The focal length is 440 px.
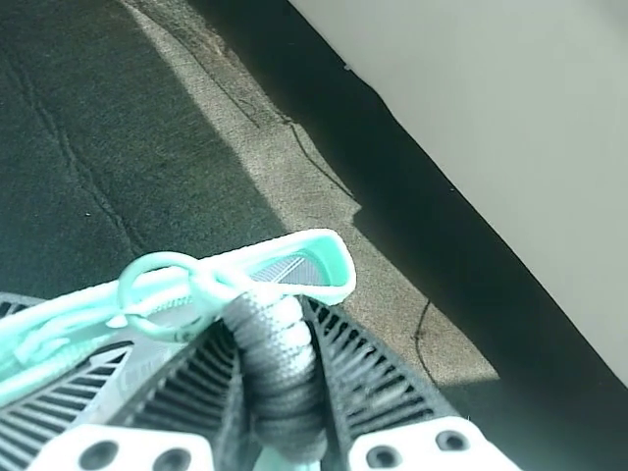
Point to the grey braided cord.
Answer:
[278,368]

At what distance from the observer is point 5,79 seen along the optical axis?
36.8cm

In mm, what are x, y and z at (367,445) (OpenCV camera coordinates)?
(7, 36, 75)

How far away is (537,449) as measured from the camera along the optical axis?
37.6 centimetres

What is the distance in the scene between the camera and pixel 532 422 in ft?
1.264

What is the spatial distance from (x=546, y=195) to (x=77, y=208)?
378 millimetres

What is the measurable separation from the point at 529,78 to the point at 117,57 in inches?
13.94

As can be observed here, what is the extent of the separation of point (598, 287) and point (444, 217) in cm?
14.5

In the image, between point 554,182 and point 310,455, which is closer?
point 310,455

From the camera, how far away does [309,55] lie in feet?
1.556

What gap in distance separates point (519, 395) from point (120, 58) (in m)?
0.472

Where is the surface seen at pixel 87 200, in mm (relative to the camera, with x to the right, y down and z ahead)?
(-187, -28, 351)

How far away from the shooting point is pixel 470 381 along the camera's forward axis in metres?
0.384

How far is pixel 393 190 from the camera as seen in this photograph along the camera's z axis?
440 mm

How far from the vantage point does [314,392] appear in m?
0.101

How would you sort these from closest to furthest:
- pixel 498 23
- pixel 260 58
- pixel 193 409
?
pixel 193 409 < pixel 498 23 < pixel 260 58

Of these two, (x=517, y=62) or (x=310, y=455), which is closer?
(x=310, y=455)

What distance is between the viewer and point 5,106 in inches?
14.16
